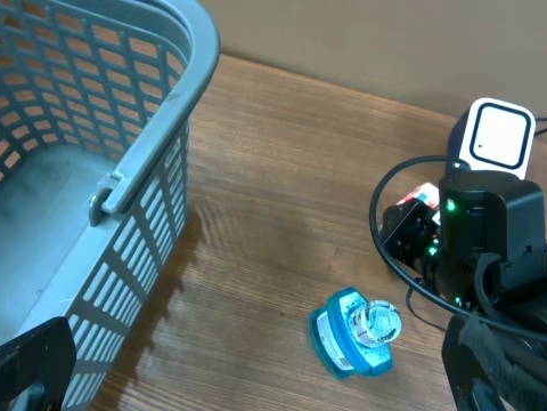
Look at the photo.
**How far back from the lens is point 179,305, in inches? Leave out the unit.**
17.3

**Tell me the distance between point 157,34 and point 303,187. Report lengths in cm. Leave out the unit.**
30.0

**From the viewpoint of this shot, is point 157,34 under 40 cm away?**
Yes.

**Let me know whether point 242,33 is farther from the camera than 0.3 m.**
Yes.

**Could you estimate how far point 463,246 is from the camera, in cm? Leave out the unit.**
30.2

